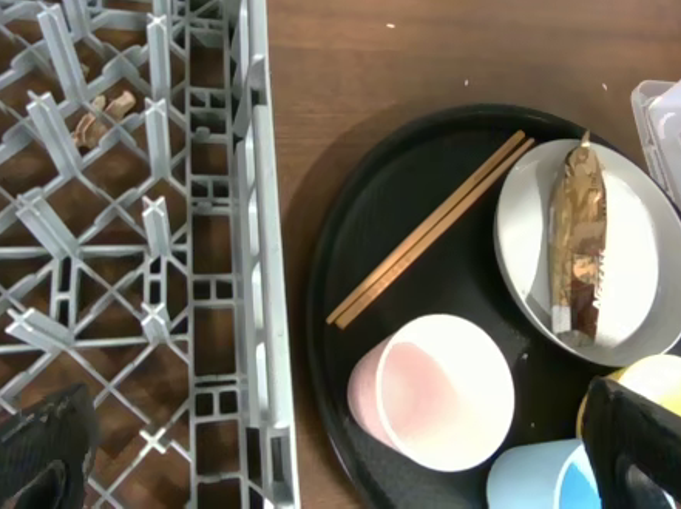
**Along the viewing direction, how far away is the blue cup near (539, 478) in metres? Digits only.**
0.277

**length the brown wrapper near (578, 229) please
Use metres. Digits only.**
0.154

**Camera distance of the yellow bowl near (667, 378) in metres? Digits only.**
0.355

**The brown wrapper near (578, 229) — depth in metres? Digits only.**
0.383

